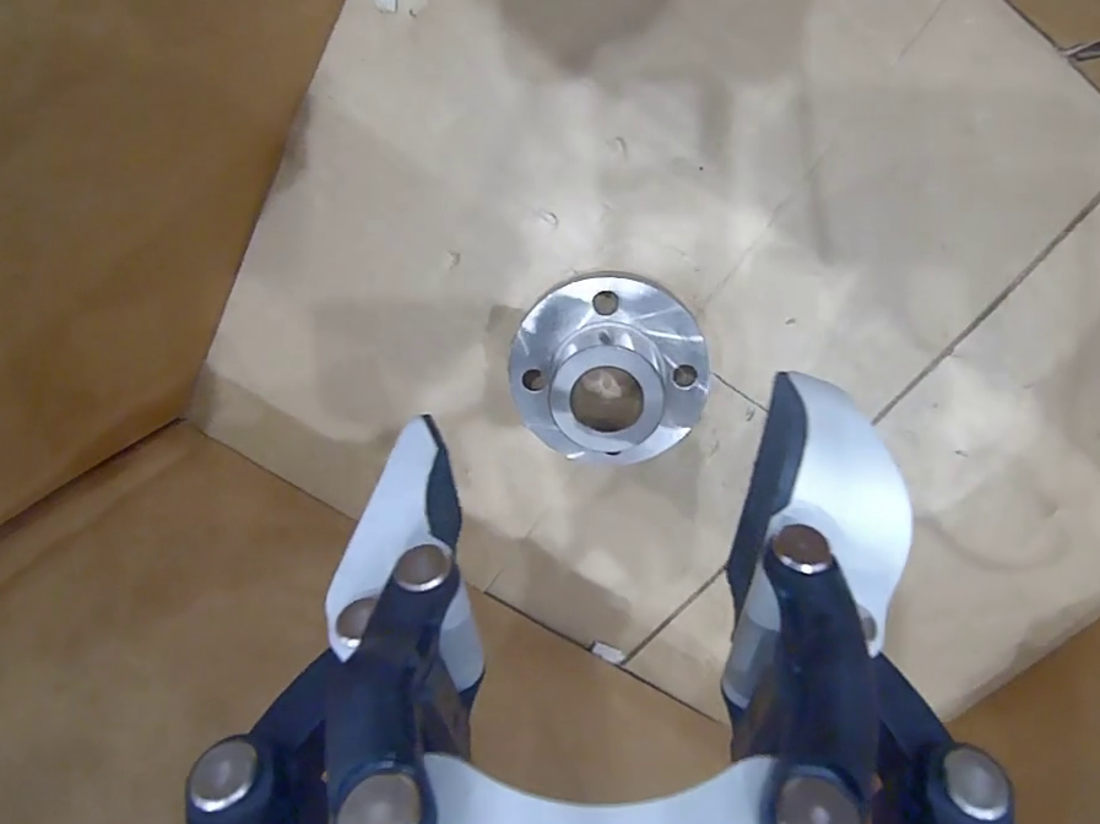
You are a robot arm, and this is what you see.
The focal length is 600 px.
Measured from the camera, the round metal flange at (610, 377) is 17.2 cm away.
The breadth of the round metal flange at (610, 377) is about 5.7 cm.
